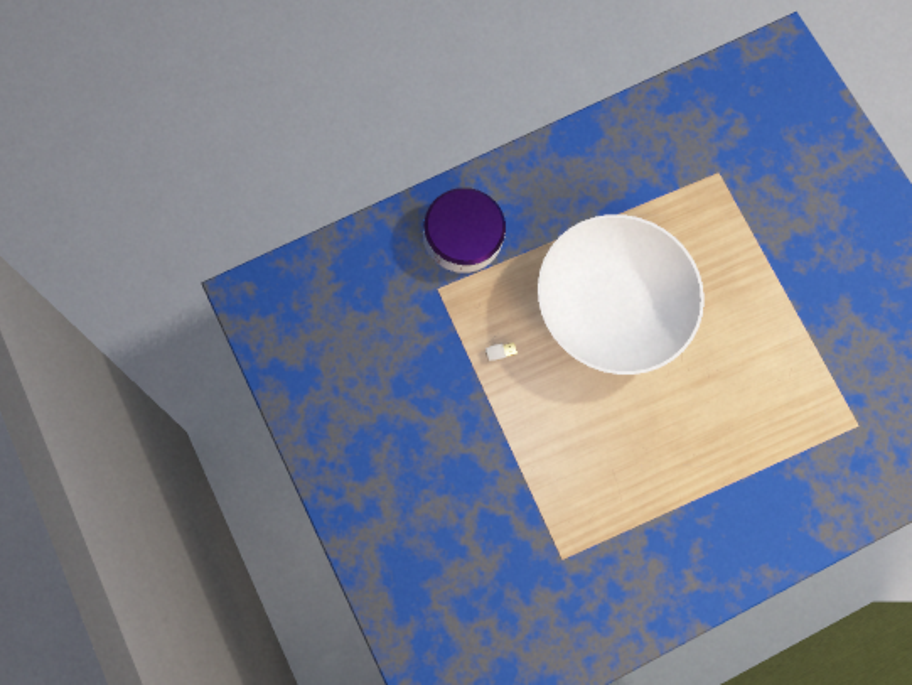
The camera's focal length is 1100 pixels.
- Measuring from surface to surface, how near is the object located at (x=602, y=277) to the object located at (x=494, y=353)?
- 4 cm.
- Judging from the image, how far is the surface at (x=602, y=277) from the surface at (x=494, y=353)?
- 14 cm.
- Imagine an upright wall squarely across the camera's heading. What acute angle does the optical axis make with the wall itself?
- 14 degrees.
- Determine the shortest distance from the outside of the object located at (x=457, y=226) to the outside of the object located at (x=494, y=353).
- 8 cm.
